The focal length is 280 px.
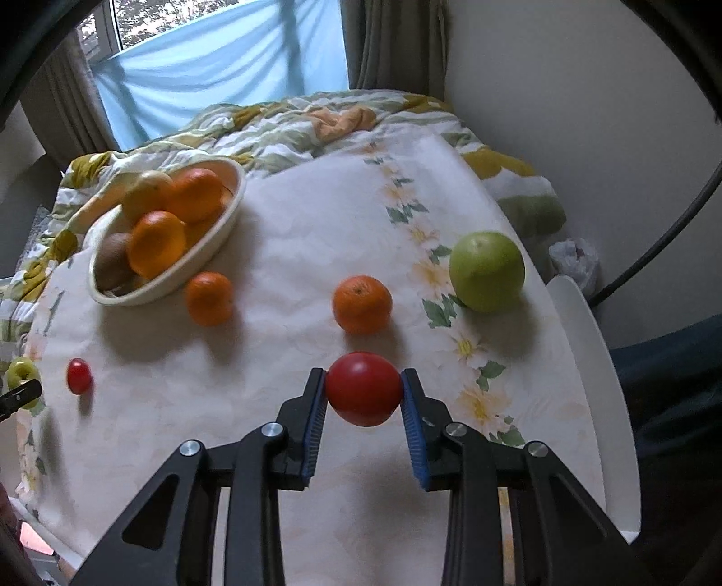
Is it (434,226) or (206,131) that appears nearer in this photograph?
(434,226)

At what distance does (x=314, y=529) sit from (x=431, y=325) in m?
0.15

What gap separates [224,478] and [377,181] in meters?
0.27

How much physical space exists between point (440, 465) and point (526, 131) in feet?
3.05

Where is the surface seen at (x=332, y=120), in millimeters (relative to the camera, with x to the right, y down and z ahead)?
(-87, -558, 686)

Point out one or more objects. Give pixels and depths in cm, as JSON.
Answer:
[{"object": "red tomato", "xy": [363, 389], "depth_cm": 10.0}]

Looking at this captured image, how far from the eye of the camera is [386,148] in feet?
0.97

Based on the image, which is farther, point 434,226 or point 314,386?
point 434,226

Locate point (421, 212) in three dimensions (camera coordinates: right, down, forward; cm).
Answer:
(5.2, -8.4, 23.3)

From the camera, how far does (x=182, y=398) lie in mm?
155

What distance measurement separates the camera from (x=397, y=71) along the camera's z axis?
0.94 m

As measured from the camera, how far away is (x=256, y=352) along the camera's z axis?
0.566ft

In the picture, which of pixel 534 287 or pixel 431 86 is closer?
pixel 534 287

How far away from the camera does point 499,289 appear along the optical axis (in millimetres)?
153

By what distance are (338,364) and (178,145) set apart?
3.273ft

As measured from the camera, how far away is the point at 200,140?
73.4cm

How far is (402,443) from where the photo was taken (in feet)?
0.47

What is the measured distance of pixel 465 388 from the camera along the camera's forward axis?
0.15m
